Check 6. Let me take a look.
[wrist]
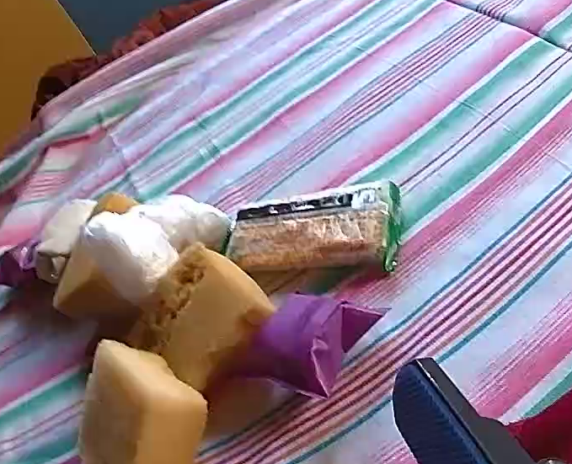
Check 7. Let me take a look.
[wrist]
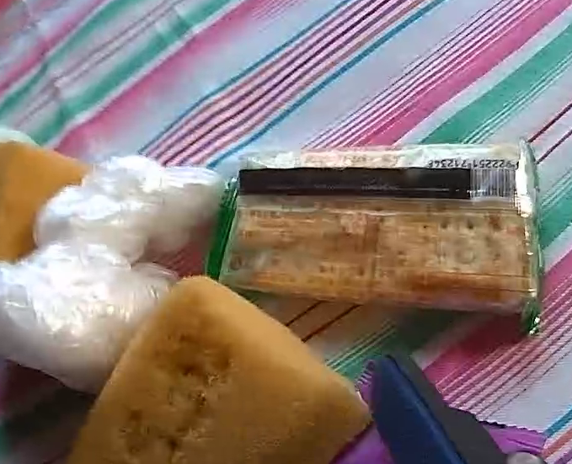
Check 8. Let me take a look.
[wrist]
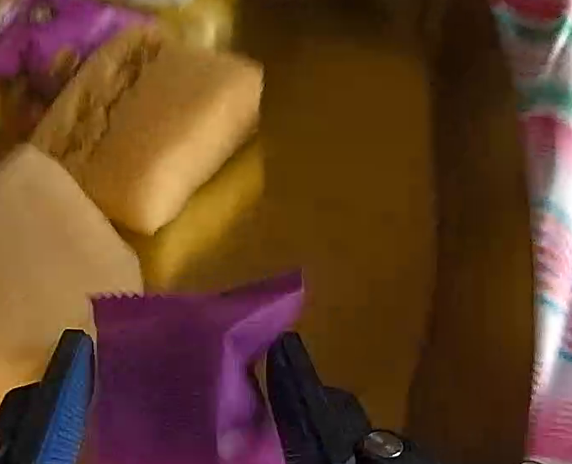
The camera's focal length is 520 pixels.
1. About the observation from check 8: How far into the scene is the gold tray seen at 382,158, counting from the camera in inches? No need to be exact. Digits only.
8
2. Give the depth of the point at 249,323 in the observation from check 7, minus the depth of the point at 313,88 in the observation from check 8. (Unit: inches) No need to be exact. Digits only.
-3
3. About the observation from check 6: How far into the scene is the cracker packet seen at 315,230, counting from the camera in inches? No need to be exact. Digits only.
11
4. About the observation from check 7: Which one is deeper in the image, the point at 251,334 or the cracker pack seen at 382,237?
cracker pack seen at 382,237
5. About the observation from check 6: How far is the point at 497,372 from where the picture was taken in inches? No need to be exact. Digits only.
8
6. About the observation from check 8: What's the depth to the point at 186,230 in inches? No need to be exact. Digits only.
7
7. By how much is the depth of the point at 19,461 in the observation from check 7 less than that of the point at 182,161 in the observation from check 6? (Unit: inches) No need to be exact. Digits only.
10
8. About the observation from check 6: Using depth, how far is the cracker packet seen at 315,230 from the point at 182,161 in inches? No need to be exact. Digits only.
7
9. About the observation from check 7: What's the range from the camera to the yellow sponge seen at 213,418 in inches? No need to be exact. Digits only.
5
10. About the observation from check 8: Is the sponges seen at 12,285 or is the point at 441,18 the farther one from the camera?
point at 441,18
